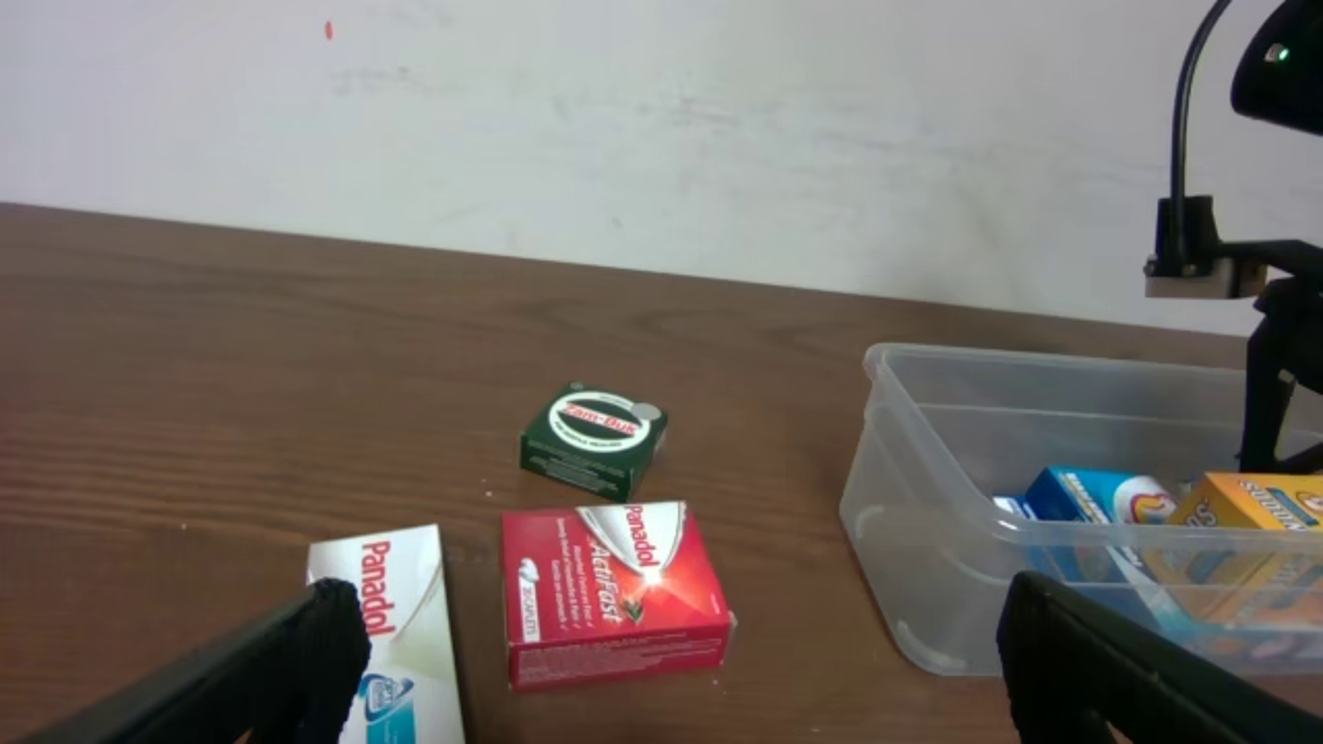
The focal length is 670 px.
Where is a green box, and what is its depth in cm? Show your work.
Location: (590, 441)
Edges: (533, 417), (652, 459)
Apparent size = sqrt((652 - 533)^2 + (459 - 417)^2) = 126 px
True size: about 6.9 cm
Depth = focal length * true size / apparent size = 670 * 6.9 / 126 = 36.7 cm
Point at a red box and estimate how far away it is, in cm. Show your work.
Location: (617, 612)
Edges: (508, 602), (718, 584)
Apparent size = sqrt((718 - 508)^2 + (602 - 584)^2) = 211 px
True size: about 8.5 cm
Depth = focal length * true size / apparent size = 670 * 8.5 / 211 = 27.0 cm
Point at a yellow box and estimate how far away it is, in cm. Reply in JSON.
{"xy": [1251, 503], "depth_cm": 28.8}
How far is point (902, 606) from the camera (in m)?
0.30
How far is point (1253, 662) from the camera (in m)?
0.29
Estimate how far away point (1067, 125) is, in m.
0.57
